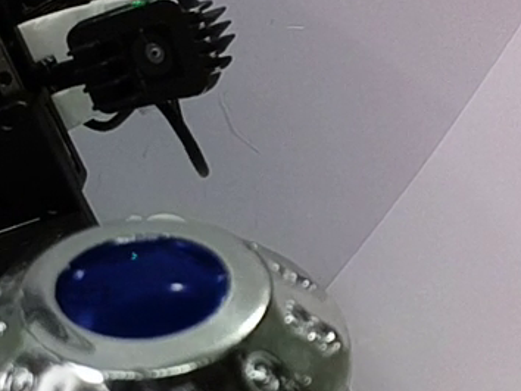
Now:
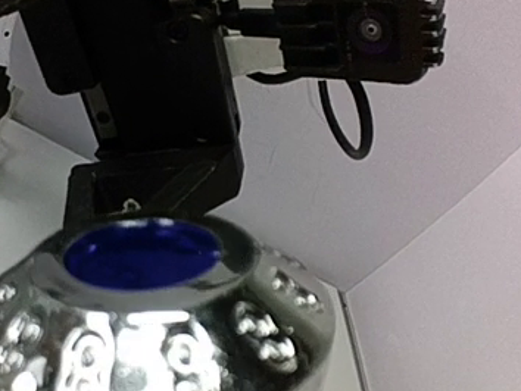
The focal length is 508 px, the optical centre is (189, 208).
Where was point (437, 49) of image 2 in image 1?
moved
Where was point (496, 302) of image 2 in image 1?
[458, 283]
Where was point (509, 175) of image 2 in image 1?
[447, 156]
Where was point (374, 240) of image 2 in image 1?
[327, 249]
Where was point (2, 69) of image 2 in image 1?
out of view
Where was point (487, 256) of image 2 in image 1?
[440, 240]
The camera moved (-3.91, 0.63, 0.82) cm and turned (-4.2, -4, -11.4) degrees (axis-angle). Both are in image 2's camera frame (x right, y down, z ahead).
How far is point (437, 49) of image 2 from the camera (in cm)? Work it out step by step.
Match in image 1: it moved, so can't triangulate
Estimated depth ≈ 13.7 cm
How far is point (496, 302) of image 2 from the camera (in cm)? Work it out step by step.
Match in image 1: (458, 283)
Lens distortion: too large to triangulate
Estimated depth ≈ 73.0 cm
